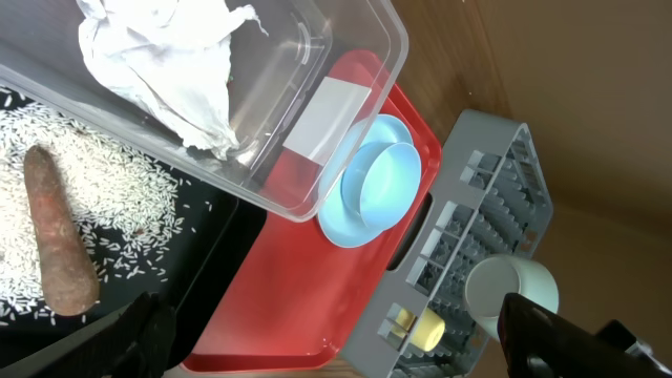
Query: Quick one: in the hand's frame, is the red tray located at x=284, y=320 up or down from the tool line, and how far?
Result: down 28.8 cm
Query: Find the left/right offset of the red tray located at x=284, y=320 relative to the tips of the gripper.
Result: left 7.1 cm
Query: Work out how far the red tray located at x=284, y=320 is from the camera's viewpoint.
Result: ~45.9 cm
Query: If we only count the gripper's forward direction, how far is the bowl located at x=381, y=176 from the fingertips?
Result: ~37.1 cm
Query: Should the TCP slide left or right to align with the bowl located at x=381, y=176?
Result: right
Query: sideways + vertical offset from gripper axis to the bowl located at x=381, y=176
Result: right 6.3 cm and down 12.3 cm
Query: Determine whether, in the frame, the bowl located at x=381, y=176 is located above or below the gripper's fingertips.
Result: above
